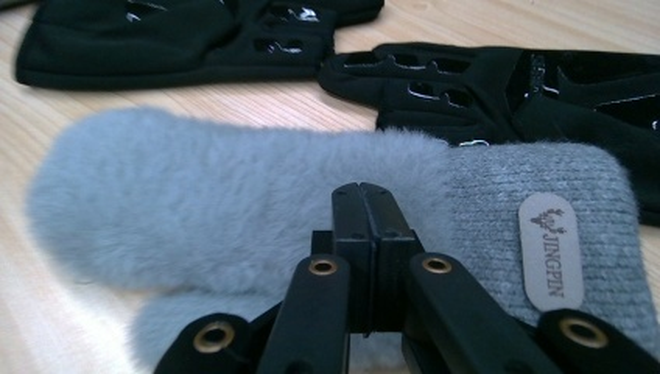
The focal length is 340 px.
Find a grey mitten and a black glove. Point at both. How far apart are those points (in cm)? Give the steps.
Grey mitten: pixel (179, 203), depth ≈ 12.5 cm
Black glove: pixel (103, 44), depth ≈ 19.8 cm
Offset across the image ≈ 11.9 cm
Depth offset = 19.8 - 12.5 = 7.3 cm
Total distance = √(offset across the image² + depth offset²) = √(11.9² + 7.3²) = 14.0 cm
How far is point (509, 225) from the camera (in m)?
0.11
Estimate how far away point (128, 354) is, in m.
0.13
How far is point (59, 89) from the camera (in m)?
0.20
